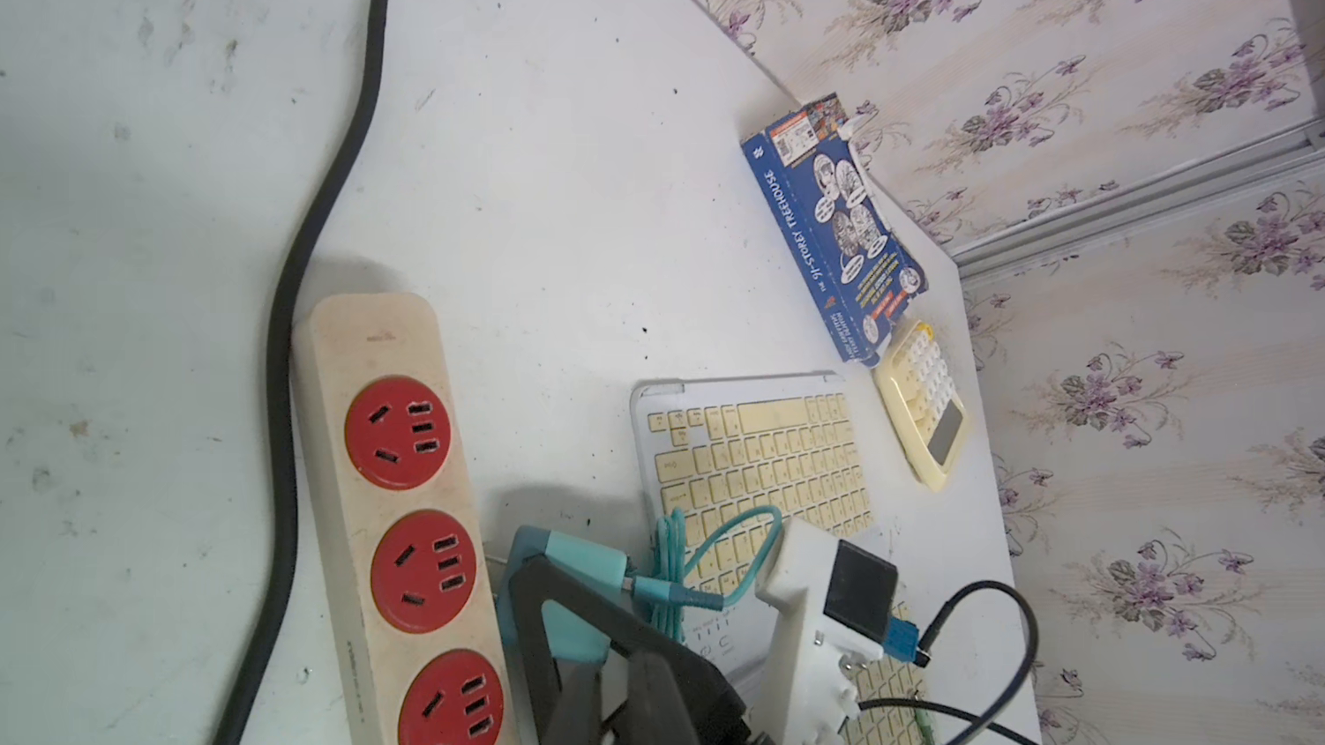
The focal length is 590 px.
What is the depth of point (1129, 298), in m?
0.737
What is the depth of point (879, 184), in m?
0.755
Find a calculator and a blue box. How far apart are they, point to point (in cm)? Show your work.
Calculator: pixel (912, 375), depth ≈ 54.7 cm
Blue box: pixel (859, 271), depth ≈ 51.4 cm
Difference across the image ≈ 10.5 cm
Depth difference = 54.7 - 51.4 = 3.3 cm
Straight-line distance = √(difference across the image² + depth difference²) = √(10.5² + 3.3²) = 11.0 cm
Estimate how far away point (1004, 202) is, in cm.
78.2
